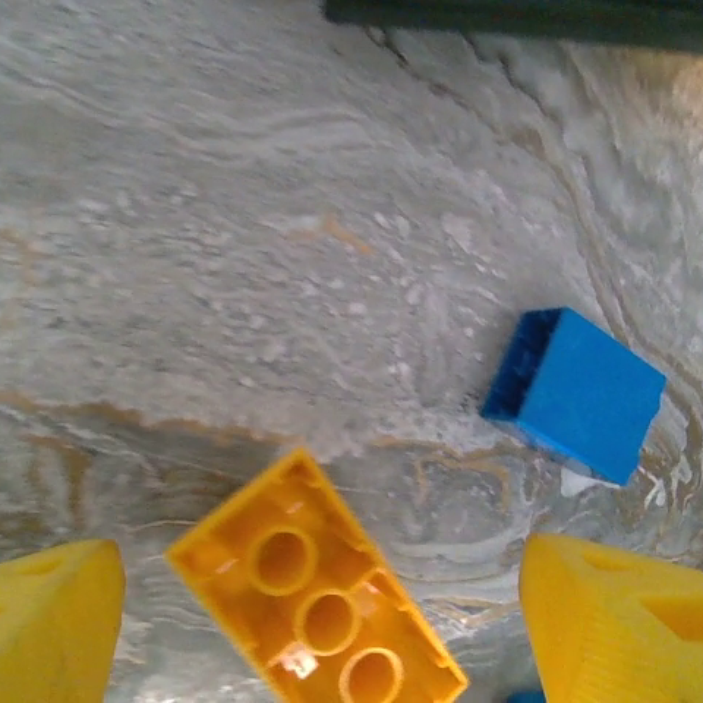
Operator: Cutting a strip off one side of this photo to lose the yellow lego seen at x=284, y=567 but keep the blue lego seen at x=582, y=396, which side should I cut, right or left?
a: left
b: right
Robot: a
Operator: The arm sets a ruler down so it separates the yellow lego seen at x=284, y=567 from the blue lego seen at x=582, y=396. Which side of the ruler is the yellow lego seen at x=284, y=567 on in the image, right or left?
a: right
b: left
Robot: b
